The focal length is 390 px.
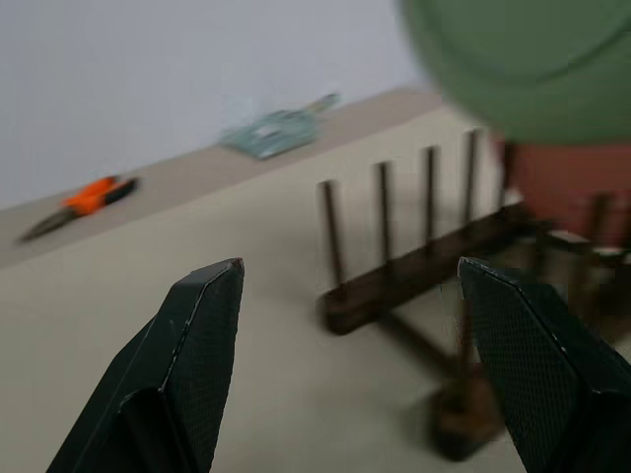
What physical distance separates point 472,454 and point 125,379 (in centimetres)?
16.1

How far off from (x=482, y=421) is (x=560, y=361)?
123 mm

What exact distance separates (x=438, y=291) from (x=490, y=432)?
0.357 feet

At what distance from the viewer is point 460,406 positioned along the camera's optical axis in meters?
0.168

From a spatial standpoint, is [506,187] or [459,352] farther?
[506,187]

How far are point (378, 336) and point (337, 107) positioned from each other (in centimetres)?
60.8

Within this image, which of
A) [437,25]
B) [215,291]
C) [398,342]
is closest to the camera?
[215,291]

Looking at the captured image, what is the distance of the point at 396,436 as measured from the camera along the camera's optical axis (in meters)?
0.177

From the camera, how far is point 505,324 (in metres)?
0.081

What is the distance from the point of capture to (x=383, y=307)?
0.251m

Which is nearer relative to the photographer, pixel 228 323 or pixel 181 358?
pixel 181 358

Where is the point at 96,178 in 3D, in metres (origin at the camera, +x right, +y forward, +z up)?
(-0.313, 0.552, 0.085)

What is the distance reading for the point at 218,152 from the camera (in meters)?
0.604

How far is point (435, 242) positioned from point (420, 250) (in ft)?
0.048

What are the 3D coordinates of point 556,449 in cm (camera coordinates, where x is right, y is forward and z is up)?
(4.0, 6.5, -3.5)

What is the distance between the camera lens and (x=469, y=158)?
250 millimetres

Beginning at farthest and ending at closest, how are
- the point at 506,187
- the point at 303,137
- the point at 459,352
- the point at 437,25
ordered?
the point at 303,137, the point at 506,187, the point at 437,25, the point at 459,352

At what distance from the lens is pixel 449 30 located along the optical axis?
18.7 centimetres

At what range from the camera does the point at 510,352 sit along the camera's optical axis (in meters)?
0.079

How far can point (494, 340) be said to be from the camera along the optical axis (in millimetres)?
86

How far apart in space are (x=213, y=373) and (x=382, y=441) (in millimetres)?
127

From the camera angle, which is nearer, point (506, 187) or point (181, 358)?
point (181, 358)

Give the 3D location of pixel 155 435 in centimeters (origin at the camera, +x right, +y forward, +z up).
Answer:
(-2.5, 6.1, -3.1)
